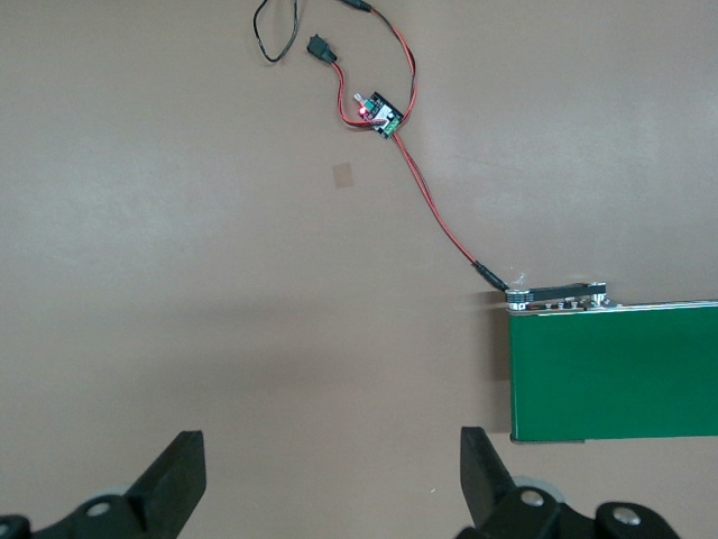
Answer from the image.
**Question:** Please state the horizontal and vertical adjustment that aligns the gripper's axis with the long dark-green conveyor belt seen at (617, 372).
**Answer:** 0.296 m right and 0.076 m down

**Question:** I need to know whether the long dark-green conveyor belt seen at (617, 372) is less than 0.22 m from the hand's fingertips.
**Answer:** no

